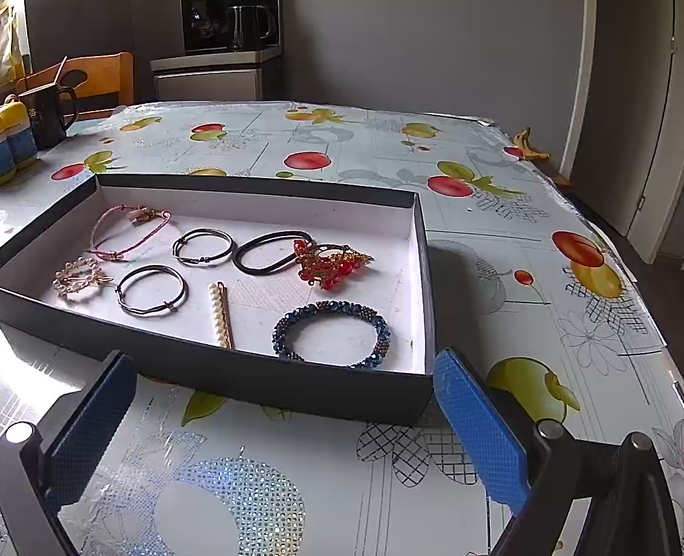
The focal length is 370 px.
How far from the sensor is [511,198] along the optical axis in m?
0.377

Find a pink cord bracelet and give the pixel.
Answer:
(123, 233)

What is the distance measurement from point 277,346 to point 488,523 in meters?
0.140

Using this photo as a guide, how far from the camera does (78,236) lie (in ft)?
0.882

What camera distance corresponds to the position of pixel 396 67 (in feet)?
4.186

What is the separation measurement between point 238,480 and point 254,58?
1.169 meters

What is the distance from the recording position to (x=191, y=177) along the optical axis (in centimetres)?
28.1

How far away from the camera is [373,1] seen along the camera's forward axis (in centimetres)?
111.8

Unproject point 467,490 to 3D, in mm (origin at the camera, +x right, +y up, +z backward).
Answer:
(60, -95, -142)

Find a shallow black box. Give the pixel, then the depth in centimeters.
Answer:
(298, 393), 15.9 centimeters

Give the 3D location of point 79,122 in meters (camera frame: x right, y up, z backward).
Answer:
(-0.556, 0.336, -0.603)

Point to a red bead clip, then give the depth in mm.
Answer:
(331, 264), 242 mm

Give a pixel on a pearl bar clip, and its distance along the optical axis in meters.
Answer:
[223, 315], 0.210 meters

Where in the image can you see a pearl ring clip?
(81, 279)

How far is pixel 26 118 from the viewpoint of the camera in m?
0.384

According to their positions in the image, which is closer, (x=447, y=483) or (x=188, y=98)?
(x=447, y=483)

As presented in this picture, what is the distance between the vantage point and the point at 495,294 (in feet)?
0.815

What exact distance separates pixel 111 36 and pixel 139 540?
5.507 feet

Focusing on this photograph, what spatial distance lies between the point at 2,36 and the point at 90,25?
0.457m

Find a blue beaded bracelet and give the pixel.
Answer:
(331, 336)

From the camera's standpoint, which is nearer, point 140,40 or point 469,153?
point 469,153

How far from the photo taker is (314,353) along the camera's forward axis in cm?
19.7

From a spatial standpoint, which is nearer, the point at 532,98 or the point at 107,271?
the point at 107,271
